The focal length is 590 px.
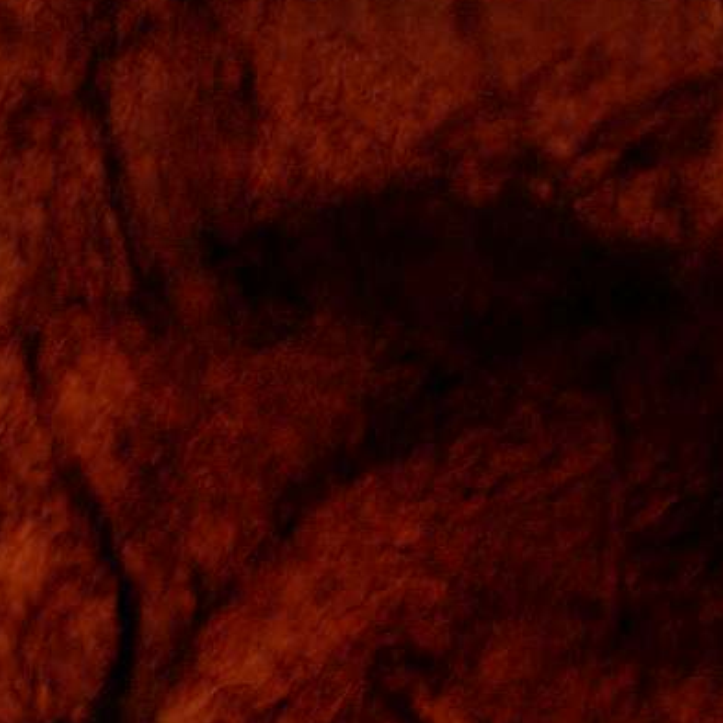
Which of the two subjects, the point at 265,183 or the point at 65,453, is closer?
the point at 265,183

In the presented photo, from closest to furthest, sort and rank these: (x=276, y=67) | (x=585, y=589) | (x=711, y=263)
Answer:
(x=711, y=263), (x=585, y=589), (x=276, y=67)

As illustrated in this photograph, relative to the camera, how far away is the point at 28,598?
2365 millimetres

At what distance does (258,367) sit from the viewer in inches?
81.3

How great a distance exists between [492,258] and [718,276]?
0.54 meters

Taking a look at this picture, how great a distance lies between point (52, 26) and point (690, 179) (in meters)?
2.71

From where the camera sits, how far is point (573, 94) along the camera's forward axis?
1.62m

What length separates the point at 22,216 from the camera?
2.70 meters

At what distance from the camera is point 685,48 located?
59.0 inches

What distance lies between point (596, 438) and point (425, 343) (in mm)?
533

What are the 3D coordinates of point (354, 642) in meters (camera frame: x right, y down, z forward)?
(-0.04, 0.87, 1.91)

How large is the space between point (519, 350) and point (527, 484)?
0.38 meters

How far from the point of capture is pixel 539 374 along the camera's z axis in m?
1.76

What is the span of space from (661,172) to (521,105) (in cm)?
40

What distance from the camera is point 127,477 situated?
2259mm

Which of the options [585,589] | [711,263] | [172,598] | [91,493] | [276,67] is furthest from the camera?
[91,493]

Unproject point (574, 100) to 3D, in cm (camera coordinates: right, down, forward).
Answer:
(56, -70, 162)

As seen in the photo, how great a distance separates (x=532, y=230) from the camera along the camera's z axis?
5.63 feet

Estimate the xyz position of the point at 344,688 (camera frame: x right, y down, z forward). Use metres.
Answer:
(-0.06, 1.00, 1.88)

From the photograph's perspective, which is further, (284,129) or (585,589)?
(284,129)

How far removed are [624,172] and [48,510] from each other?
2419 millimetres

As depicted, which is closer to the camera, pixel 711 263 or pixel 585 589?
pixel 711 263

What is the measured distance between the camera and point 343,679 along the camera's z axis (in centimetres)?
189
